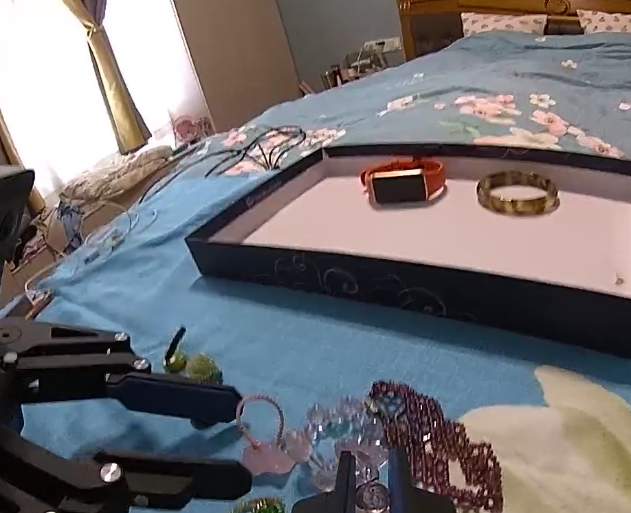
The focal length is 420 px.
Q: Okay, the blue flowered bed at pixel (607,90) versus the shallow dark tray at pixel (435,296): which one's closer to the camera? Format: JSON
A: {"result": "shallow dark tray"}
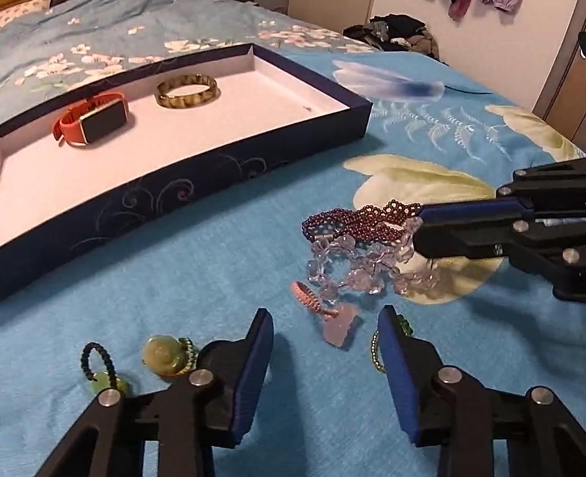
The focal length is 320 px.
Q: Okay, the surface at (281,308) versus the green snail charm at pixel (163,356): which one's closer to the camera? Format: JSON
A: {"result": "green snail charm at pixel (163,356)"}
